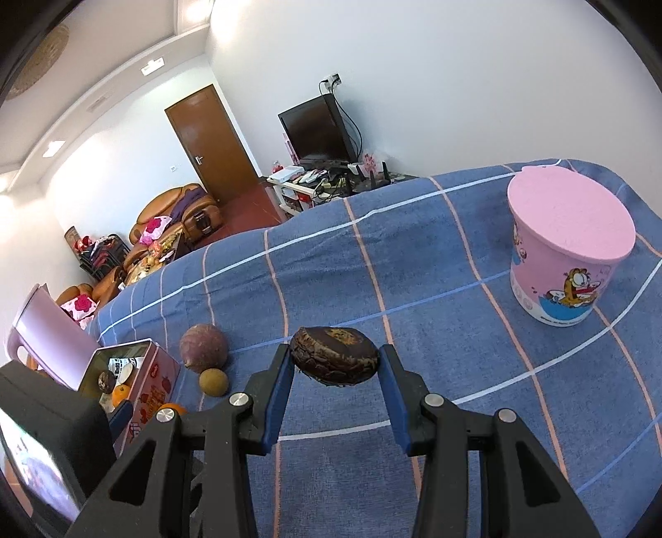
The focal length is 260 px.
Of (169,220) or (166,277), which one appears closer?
(166,277)

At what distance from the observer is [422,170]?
3.619 feet

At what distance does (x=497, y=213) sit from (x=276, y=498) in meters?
0.285

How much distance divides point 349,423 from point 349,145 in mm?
1431

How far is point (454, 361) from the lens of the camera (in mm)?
152

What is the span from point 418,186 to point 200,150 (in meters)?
4.277

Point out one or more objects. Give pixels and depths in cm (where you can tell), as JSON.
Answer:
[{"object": "pink lidded tub", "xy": [567, 248]}, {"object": "dark wrinkled fruit", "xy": [335, 358], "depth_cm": 10.1}, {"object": "tin", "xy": [153, 373], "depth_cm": 20.5}]

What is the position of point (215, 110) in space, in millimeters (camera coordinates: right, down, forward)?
(-1912, -2819, 3046)

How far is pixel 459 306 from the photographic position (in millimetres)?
183

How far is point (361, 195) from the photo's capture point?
0.239 m

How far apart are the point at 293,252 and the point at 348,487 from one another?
0.199 metres

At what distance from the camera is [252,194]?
3.654m

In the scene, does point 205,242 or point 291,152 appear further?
point 205,242

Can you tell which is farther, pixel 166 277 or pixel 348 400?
pixel 166 277

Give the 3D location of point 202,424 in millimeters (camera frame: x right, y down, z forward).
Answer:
(-42, 44, 64)

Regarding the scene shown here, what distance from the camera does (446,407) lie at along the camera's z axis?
0.070 m

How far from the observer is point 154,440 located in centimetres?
4.9

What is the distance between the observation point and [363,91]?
1.037m
